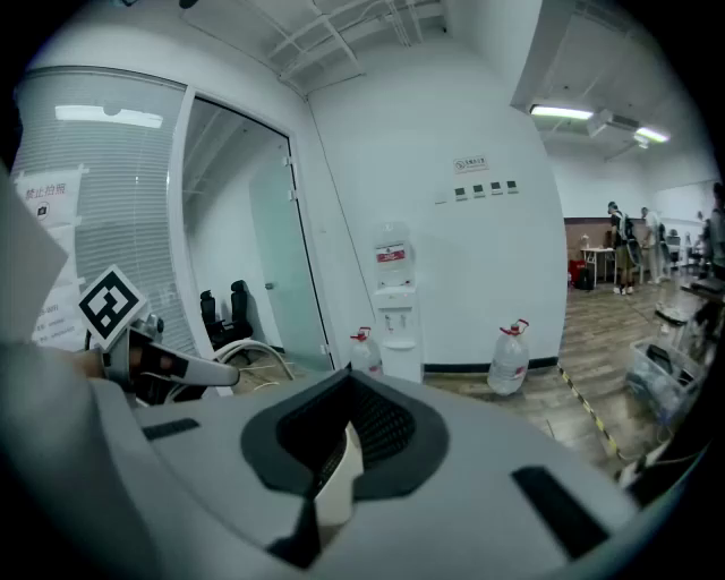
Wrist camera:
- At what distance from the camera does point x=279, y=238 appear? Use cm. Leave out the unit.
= 149.1
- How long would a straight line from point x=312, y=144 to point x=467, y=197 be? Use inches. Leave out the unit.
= 56.5
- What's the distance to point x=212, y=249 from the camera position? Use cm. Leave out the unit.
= 259.9
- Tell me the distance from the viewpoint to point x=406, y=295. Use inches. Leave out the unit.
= 41.6
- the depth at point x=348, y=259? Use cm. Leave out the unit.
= 145.9
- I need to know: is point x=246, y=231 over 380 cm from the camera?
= Nope
